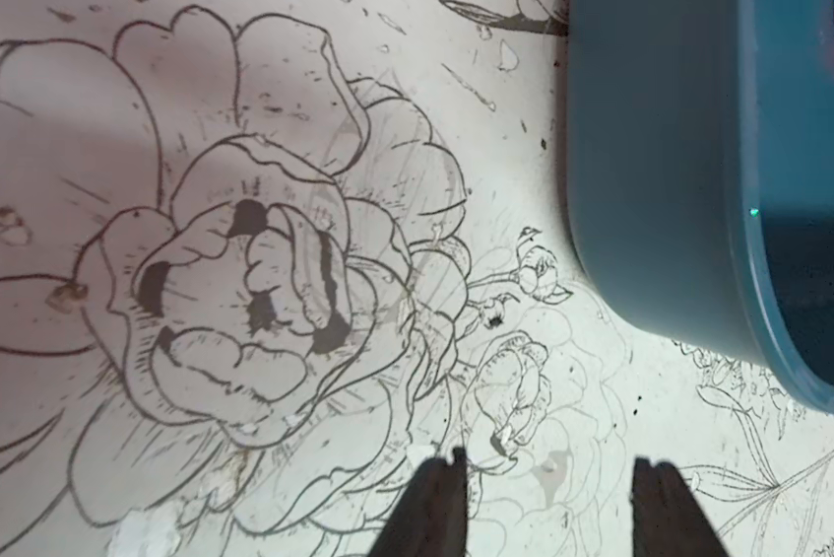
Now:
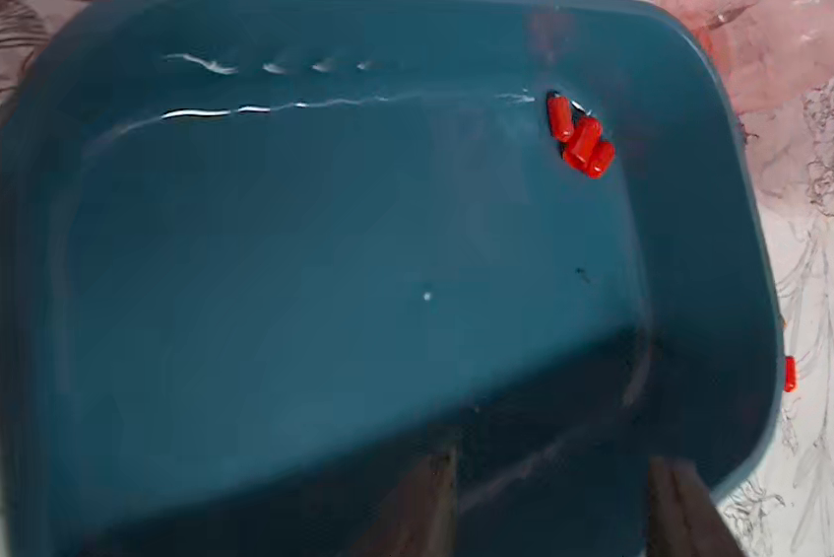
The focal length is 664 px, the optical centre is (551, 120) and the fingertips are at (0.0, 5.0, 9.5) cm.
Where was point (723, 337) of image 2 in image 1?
out of view
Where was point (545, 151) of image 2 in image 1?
[829, 38]
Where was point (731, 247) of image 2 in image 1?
out of view
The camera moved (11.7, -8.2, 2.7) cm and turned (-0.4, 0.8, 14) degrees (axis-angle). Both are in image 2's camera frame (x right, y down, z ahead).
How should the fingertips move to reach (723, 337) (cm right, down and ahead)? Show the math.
Same point in image 1: out of view, so can't triangulate
Estimated depth ~ 27.6 cm
Right of the camera ~ 7.2 cm
Down from the camera ~ 8.5 cm
Offset = (right, down, depth) - fingertips = (7.2, 8.5, 27.6) - (0.0, 5.0, 9.5) = (7.2, 3.5, 18.1) cm
Would closing now pinch that exact spot? no
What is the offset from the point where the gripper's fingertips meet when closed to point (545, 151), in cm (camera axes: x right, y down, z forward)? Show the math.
Same point in image 1: (829, 38)
Lens distortion: small
Without the rotation = (829, 38) rotated by (0.4, -0.8, -14) degrees = (790, -30)
Disparity in x = 790 - 545 = 245 px
Pixels from centre = 790 - 551 = 239 px
Depth = (focal length * move right - pixels from centre * move ahead) / disparity = (664 * 11.7 - 239 * 2.7) / 245 = (7768.8 - 645.3) / 245 = 7123.5 / 245 = 29.1 cm
Right of the camera ~ -0.3 cm
Down from the camera ~ 1.2 cm
Offset = (right, down, depth) - fingertips = (-0.3, 1.2, 29.1) - (0.0, 5.0, 9.5) = (-0.3, -3.8, 19.6) cm
Would closing now pinch that exact spot? no
